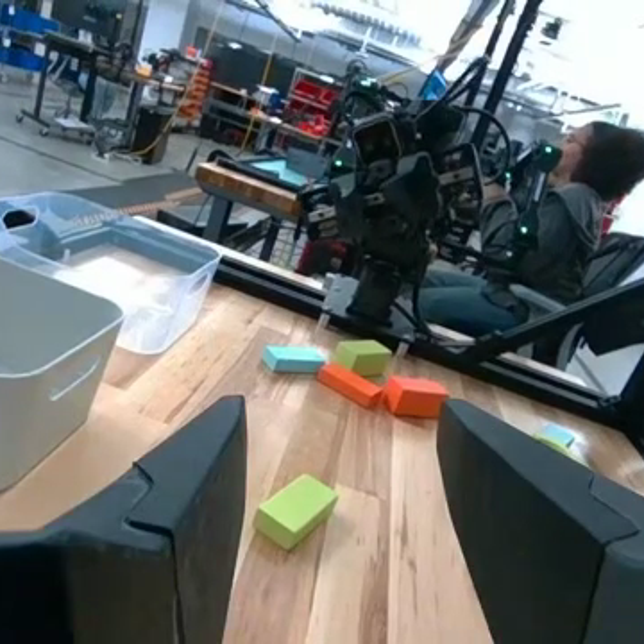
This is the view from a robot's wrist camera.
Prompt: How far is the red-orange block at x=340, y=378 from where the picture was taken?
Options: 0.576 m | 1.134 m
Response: 0.576 m

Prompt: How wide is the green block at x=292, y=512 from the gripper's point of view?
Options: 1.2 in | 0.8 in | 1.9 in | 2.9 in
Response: 1.2 in

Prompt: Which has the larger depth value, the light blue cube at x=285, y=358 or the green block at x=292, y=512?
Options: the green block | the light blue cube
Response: the light blue cube

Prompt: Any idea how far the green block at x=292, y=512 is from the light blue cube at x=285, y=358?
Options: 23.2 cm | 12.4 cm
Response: 23.2 cm

